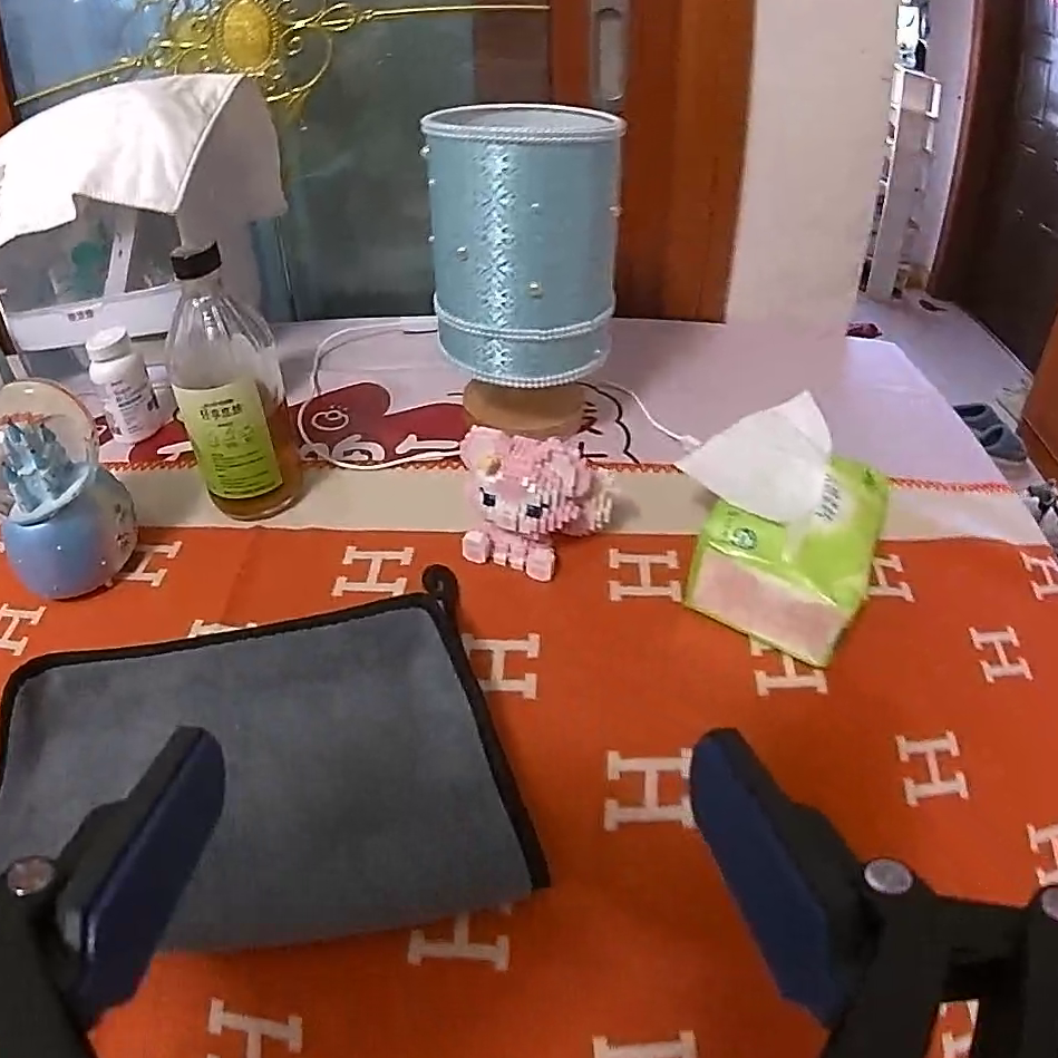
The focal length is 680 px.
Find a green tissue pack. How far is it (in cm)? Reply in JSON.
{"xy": [797, 599], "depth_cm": 34.5}
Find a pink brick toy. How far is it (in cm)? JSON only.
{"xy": [531, 488], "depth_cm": 39.5}
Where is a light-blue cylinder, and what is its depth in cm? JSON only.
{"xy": [524, 181], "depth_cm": 37.2}
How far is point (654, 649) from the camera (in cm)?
38.6
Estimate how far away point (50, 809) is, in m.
0.308
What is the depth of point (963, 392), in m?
1.884
